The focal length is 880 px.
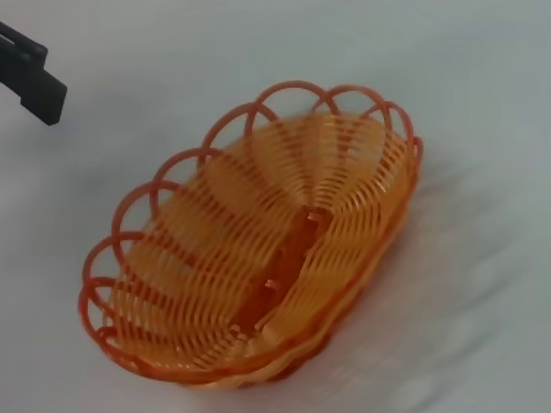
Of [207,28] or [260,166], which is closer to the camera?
[260,166]

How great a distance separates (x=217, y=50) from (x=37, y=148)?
12.3 cm

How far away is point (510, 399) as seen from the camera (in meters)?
0.314

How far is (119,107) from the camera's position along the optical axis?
546mm

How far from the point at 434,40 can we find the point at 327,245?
176mm

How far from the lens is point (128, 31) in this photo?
616 mm

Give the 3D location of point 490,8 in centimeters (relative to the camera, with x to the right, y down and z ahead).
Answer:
(12.3, -11.4, 50.5)

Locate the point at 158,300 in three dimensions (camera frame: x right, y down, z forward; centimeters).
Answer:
(-4.9, 4.0, 38.5)

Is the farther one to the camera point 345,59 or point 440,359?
point 345,59

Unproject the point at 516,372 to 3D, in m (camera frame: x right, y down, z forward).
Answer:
(0.089, 0.062, 0.321)

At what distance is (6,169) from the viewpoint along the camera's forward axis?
0.534 m

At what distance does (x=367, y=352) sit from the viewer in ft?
1.147

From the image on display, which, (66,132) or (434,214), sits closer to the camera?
(434,214)

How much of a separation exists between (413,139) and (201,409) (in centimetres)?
16.0

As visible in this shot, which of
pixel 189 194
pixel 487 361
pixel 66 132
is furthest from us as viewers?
pixel 66 132

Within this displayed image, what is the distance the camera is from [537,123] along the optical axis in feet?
1.374

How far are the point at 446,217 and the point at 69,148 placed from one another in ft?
0.792

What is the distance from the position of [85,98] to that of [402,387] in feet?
1.037

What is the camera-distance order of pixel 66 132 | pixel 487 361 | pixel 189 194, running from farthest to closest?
1. pixel 66 132
2. pixel 189 194
3. pixel 487 361

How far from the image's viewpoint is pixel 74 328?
1.359 ft

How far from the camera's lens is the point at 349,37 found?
0.527m

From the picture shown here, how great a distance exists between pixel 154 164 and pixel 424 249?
6.91 inches

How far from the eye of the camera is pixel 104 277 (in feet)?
1.378
